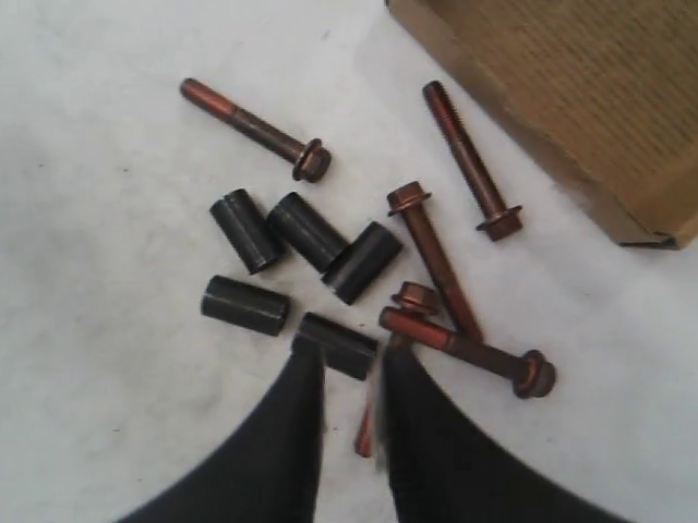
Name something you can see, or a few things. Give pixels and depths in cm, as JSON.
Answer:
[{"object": "sleeves", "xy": [308, 230], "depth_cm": 21.7}, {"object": "copper-coloured bolts", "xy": [435, 263], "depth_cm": 22.0}]

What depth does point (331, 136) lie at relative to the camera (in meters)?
0.235

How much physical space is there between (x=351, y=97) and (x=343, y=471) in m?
0.161

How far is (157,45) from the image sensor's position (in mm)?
242

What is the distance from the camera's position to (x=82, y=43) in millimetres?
243

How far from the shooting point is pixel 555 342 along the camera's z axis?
0.227 m

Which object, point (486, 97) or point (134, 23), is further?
point (134, 23)

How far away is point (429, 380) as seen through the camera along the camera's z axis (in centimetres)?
9.9

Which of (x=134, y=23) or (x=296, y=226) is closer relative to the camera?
(x=296, y=226)

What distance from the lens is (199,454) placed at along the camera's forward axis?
0.229m

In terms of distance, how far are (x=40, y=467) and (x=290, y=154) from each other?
172mm

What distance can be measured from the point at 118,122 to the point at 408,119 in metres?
0.129

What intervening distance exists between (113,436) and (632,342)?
0.223 meters

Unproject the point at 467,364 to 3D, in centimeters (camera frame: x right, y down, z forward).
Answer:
(5.0, 5.4, 22.7)

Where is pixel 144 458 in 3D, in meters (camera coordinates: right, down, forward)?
(-0.088, 0.094, 0.230)

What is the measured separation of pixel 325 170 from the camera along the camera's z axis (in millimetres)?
228

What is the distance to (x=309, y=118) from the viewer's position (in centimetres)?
23.6
